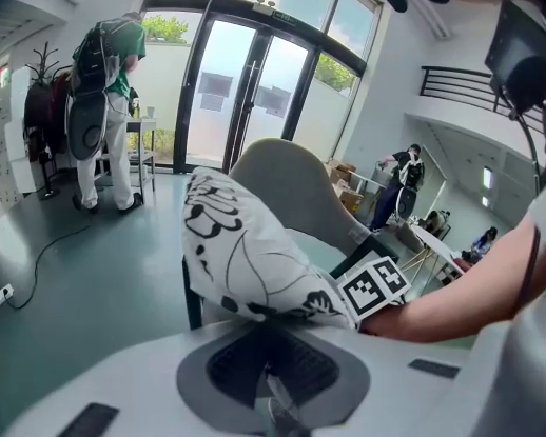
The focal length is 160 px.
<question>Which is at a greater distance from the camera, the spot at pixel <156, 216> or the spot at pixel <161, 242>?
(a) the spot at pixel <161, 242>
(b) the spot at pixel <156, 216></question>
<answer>b</answer>
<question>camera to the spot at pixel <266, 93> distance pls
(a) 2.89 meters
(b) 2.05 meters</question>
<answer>b</answer>
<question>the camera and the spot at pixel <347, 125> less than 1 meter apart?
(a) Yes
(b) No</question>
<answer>b</answer>
